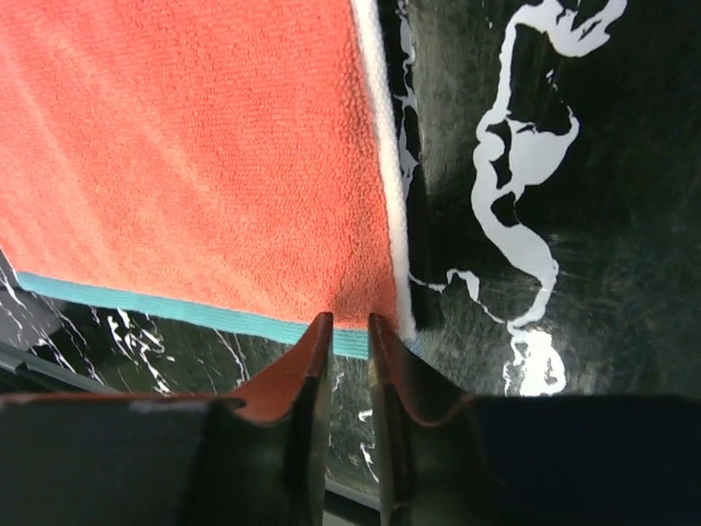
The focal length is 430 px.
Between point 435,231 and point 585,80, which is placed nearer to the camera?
point 585,80

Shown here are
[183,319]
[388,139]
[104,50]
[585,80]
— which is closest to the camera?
[585,80]

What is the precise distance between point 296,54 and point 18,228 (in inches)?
7.94

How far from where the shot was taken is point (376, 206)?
12.7 cm

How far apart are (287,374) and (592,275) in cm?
8.5

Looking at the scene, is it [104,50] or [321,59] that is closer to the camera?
[321,59]

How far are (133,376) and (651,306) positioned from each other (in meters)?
0.299

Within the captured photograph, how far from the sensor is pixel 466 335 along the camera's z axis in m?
0.146

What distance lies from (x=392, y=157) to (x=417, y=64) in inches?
0.94

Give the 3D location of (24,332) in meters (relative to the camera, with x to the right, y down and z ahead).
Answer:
(-0.264, 0.052, 0.339)

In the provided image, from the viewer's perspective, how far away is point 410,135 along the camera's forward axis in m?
0.117

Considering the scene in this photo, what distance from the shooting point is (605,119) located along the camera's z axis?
0.312 ft

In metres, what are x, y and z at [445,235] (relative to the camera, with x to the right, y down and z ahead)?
(0.027, -0.010, 0.129)

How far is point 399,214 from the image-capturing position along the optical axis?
0.413ft

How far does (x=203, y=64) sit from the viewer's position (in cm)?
12.8

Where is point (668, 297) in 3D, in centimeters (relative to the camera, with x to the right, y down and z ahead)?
(8.2, 0.8, 11.0)

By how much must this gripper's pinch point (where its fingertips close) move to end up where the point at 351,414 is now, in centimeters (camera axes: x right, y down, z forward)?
(0.0, 5.0, 5.3)

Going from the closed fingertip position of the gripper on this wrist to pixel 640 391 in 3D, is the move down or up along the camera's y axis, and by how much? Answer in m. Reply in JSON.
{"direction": "down", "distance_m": 0.018}

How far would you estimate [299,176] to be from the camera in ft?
0.438

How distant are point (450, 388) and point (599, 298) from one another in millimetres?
62

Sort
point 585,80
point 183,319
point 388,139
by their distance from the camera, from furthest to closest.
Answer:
1. point 183,319
2. point 388,139
3. point 585,80

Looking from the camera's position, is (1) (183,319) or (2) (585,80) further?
(1) (183,319)

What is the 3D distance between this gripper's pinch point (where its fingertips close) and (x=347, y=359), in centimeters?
3.7

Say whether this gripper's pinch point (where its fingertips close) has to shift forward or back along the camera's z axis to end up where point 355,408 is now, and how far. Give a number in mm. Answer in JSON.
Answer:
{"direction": "forward", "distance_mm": 48}

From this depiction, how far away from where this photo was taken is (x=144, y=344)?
0.257m

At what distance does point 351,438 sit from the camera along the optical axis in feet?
0.700
